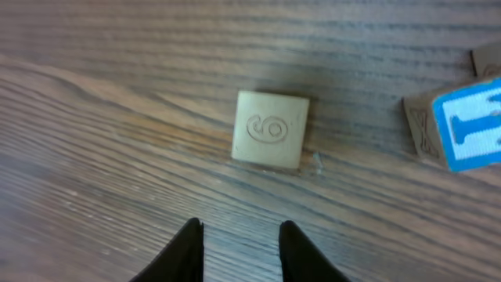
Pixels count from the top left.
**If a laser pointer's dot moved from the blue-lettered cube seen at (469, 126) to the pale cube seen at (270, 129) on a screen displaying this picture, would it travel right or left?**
left

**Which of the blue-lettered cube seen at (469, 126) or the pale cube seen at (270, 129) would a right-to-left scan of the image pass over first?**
the blue-lettered cube

